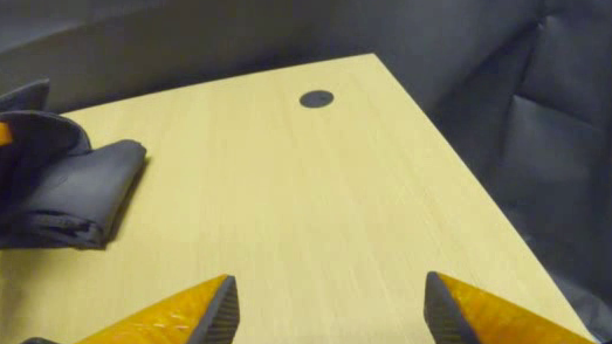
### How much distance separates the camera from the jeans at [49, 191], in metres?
0.40 m

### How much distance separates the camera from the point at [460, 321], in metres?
0.11 m

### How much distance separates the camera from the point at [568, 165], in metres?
0.78 m

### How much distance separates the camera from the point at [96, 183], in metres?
0.42 m

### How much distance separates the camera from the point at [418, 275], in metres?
0.30 m

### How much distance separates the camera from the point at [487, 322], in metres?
0.10 m

